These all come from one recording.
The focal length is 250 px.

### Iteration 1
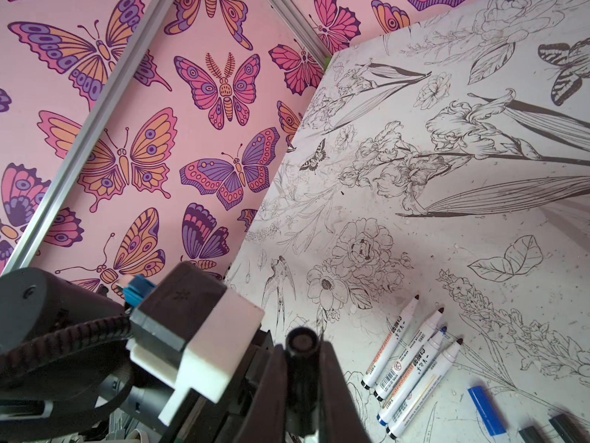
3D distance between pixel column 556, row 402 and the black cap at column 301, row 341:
26.6 cm

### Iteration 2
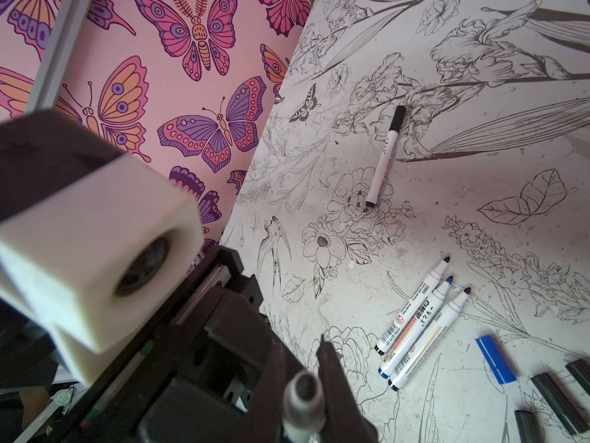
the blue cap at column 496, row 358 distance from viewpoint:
21.0 cm
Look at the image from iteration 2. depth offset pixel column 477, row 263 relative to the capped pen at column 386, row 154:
-9.0 cm

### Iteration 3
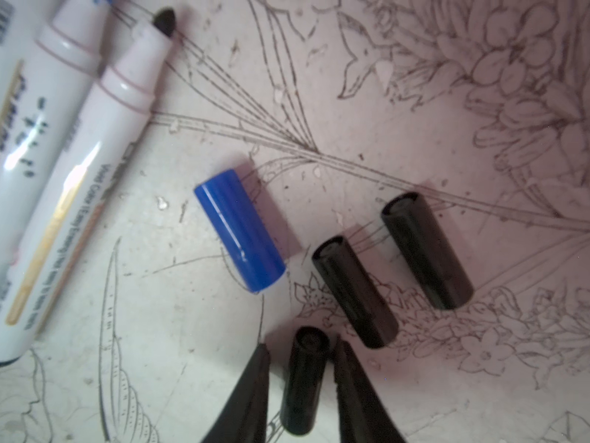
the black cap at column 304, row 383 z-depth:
8.7 cm
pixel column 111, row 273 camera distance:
9.1 cm
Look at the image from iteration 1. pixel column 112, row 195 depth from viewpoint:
56.5 cm

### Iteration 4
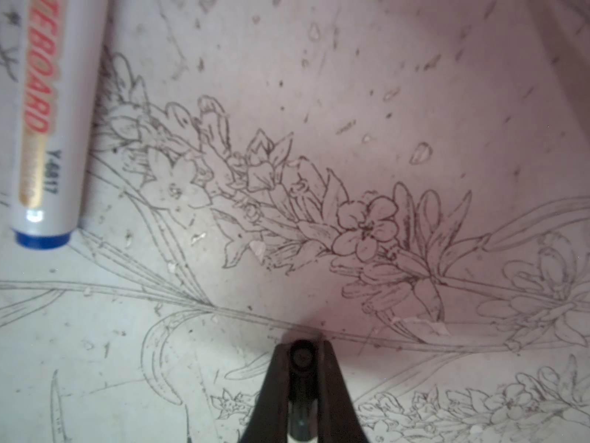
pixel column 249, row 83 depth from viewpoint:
6.7 cm
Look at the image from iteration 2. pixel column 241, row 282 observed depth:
14.7 cm
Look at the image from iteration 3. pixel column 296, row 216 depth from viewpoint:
8.2 cm
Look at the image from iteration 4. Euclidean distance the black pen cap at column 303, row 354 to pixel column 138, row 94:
9.4 cm
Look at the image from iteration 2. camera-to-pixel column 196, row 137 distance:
61.1 cm
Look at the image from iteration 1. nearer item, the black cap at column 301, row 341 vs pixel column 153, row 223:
the black cap at column 301, row 341
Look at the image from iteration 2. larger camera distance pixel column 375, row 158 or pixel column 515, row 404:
pixel column 375, row 158
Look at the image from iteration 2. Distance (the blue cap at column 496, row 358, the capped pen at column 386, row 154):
23.5 cm
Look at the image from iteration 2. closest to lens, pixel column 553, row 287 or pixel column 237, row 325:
pixel column 237, row 325
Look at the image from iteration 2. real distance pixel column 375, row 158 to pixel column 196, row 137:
45.0 cm
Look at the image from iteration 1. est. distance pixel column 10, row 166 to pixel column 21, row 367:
59.1 cm
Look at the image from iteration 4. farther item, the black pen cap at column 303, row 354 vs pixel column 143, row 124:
the black pen cap at column 303, row 354
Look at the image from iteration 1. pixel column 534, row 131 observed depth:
28.2 cm
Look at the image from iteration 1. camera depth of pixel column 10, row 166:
47.3 cm
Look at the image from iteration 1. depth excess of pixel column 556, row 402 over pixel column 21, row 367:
11.1 cm
